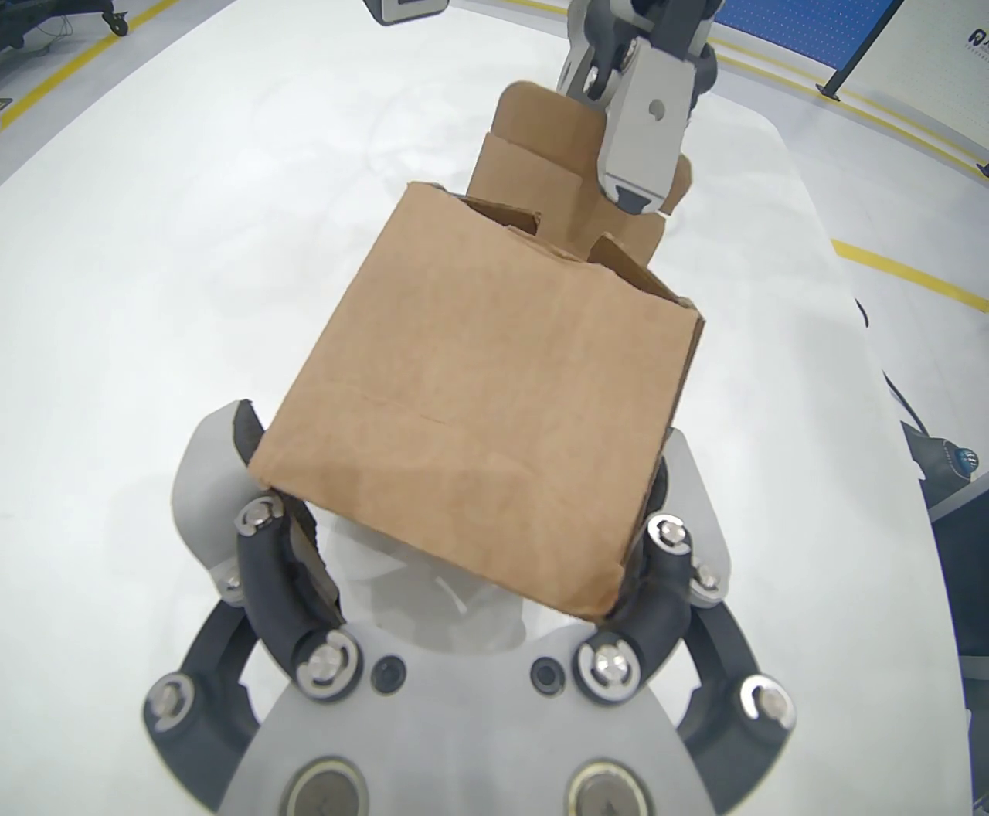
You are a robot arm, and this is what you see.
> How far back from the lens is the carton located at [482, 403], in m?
0.085 metres.
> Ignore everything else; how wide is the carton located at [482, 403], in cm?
8.8 centimetres.
